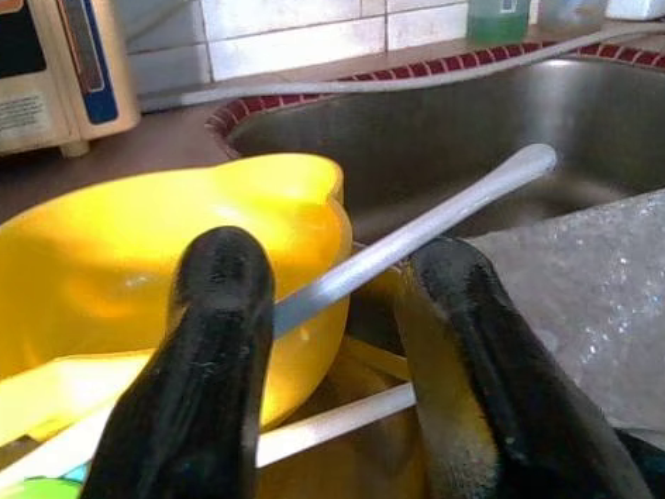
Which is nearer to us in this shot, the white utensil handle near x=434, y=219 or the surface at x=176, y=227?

I'd say the white utensil handle near x=434, y=219.

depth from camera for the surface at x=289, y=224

I'd say 7.5in.

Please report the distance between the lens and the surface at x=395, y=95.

I'd estimate 19.7in.

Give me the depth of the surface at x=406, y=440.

Somewhere near 5.9in.

